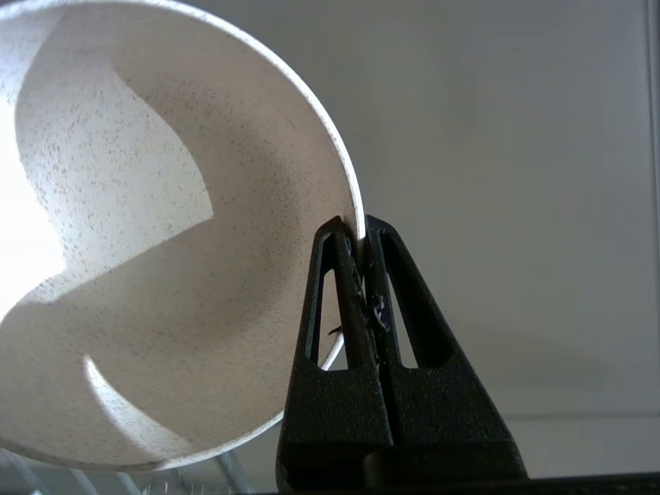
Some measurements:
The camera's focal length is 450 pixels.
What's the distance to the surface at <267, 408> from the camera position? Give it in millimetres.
Approx. 149 millimetres
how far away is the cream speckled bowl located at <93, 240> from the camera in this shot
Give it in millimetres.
Approx. 172 millimetres
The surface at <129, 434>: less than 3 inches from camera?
No
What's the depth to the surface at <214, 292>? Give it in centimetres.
Approx. 17.6 centimetres
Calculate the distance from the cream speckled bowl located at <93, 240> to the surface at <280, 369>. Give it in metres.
Approx. 0.088 metres
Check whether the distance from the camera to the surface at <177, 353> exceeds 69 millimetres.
Yes
